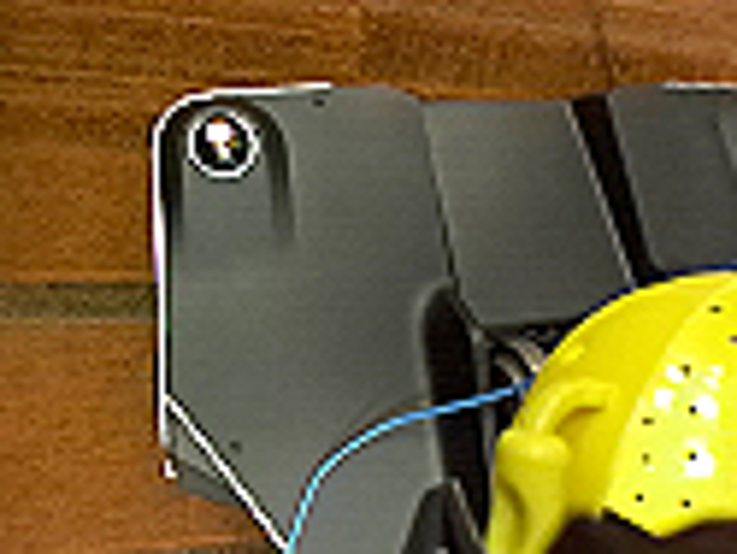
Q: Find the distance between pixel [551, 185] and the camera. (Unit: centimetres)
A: 51.5 centimetres
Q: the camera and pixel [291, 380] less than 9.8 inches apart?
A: no
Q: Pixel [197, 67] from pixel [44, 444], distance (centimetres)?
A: 51.4 centimetres
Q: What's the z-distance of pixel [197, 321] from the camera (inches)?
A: 16.2 inches
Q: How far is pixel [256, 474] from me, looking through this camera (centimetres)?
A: 38.7 centimetres
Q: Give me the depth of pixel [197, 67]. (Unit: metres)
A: 0.751 metres
